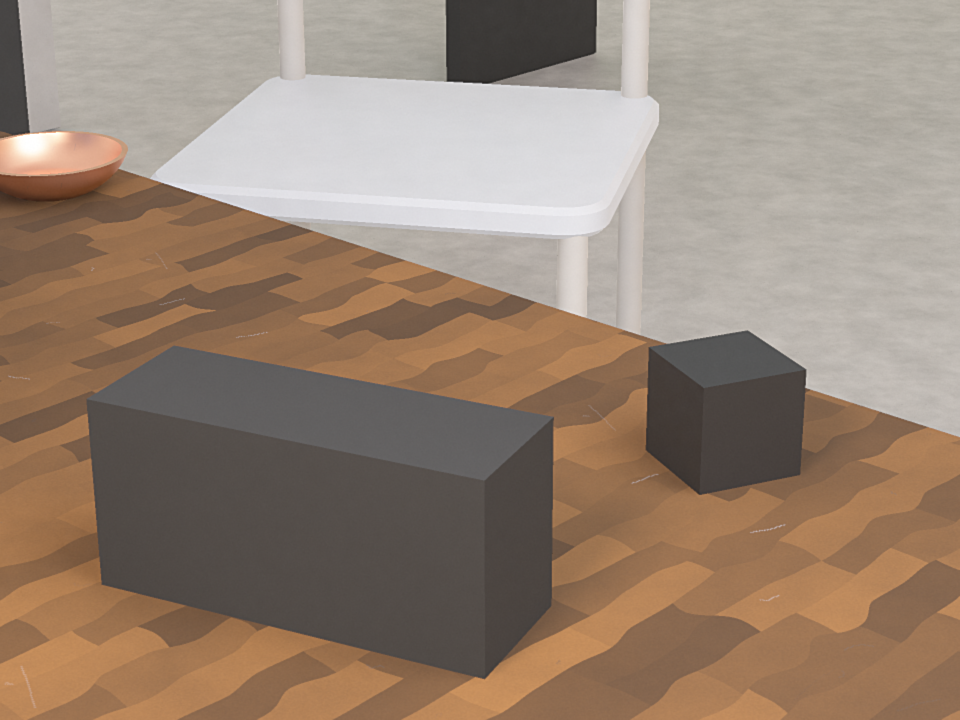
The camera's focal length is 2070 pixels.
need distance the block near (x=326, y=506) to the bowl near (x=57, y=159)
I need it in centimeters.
50.2 centimeters
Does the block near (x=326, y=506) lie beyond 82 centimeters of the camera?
No
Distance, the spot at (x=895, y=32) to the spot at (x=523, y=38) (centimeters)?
87.8 centimeters
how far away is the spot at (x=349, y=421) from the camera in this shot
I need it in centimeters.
61.0 centimeters
